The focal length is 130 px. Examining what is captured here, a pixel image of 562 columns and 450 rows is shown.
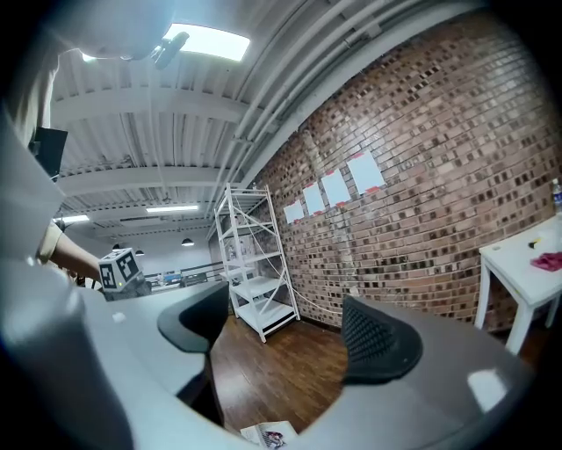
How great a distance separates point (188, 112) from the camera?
1036 millimetres

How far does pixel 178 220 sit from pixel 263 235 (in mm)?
4228

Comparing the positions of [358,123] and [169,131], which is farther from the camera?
[169,131]

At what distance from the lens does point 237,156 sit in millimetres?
1905

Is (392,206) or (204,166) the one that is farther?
(204,166)

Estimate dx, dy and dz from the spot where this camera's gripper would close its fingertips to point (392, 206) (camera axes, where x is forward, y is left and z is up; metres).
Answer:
(0.660, -0.789, 0.148)

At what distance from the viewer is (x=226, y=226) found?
162.90 inches

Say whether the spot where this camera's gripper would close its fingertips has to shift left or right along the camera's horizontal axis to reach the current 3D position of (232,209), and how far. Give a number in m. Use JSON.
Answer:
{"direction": "left", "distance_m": 0.564}

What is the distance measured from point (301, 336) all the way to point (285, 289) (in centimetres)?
67.1

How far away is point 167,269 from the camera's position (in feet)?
12.974

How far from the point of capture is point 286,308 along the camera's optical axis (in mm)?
1736

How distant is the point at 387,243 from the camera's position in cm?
80.9

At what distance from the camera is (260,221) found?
7.368 ft

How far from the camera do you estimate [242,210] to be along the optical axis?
7.827ft

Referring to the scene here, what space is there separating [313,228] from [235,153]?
2.100m

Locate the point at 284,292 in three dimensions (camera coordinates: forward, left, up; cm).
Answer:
(185.3, -4.6, -107.7)

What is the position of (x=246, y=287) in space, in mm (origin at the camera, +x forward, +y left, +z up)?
(1366, 387, -751)

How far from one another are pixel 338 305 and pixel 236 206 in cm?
191.4

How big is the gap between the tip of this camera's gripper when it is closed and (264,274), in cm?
239.9

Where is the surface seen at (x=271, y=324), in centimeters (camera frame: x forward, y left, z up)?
(145.8, 11.9, -134.6)

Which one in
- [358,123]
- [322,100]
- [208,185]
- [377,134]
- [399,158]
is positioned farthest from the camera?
[208,185]

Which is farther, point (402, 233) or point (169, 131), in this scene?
point (169, 131)

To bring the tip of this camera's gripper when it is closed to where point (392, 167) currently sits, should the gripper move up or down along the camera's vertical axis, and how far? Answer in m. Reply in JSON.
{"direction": "up", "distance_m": 0.424}

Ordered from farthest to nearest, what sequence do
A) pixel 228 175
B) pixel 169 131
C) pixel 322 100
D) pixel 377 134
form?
pixel 228 175, pixel 169 131, pixel 322 100, pixel 377 134

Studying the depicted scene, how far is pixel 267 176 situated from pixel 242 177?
108.2cm

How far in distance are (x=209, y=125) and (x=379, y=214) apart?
2367mm

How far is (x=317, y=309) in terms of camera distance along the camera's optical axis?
1373 mm
